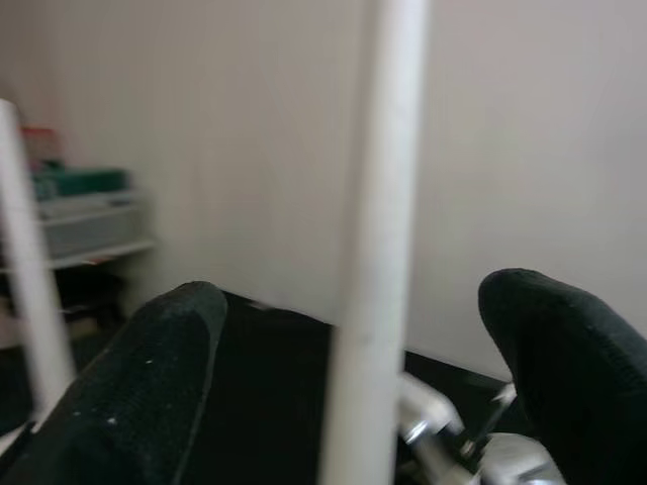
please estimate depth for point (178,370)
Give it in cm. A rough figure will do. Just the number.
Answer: 7
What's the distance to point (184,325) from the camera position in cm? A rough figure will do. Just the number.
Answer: 8
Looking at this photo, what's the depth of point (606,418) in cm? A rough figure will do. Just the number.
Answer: 6
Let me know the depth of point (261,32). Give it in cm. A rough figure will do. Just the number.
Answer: 77
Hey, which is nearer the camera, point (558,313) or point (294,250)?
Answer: point (558,313)
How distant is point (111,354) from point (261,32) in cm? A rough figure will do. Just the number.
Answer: 82
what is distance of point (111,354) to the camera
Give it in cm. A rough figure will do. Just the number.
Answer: 7
